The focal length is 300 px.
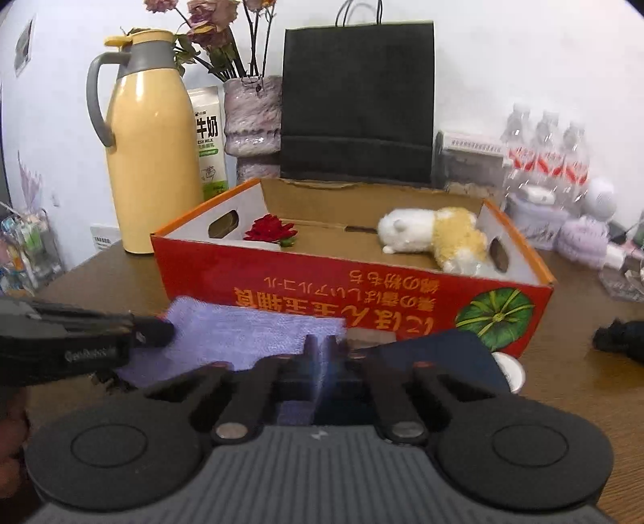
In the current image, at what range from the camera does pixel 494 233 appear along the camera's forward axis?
29.4 centimetres

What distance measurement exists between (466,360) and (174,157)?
37.4cm

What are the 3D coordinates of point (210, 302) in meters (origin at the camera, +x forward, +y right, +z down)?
(0.247, -0.097, 0.028)

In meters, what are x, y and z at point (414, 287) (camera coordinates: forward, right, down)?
(0.186, 0.059, 0.011)

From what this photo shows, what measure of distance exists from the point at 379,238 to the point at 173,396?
34.5 cm

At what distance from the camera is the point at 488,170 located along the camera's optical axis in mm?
374

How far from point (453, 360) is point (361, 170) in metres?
0.368

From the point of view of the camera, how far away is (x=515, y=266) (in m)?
0.223

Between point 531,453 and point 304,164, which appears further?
point 304,164

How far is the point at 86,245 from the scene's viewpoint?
1030mm

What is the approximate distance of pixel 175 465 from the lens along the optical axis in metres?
0.041

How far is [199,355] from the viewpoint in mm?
170

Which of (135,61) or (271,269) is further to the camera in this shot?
(135,61)

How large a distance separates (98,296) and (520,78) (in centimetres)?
72.0

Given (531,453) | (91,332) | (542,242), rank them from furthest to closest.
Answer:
(542,242) → (91,332) → (531,453)

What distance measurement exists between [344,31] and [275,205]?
0.302 meters

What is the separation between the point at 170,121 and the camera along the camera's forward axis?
305mm

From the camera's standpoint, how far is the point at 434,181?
42.7 centimetres

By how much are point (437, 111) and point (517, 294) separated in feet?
1.393

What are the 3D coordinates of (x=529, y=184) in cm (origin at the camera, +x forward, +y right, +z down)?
(40.7, 35.2, -14.6)

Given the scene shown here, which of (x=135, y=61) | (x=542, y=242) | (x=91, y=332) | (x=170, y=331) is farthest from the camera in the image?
(x=542, y=242)

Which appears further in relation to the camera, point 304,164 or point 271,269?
point 304,164

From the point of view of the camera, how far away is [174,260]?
0.234 metres
